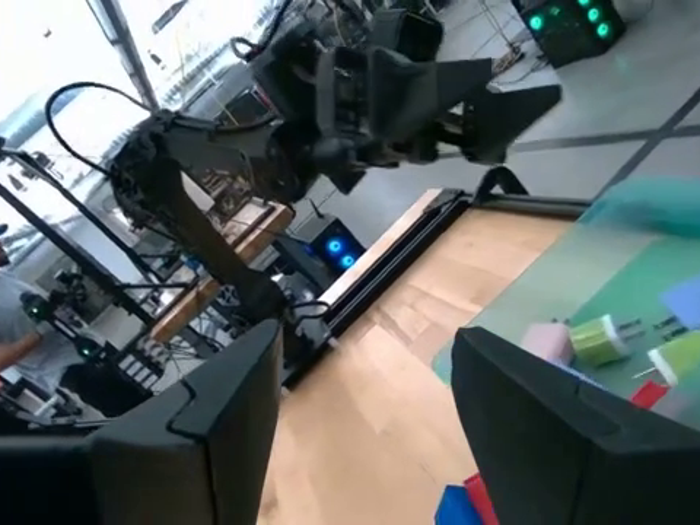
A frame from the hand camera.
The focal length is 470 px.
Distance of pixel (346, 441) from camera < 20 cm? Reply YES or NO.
NO
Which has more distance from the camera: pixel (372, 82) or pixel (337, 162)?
pixel (337, 162)
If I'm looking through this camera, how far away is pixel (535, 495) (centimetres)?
around 7.3 cm
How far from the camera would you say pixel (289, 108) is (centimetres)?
around 41.1 cm
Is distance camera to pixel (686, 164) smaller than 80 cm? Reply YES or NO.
NO
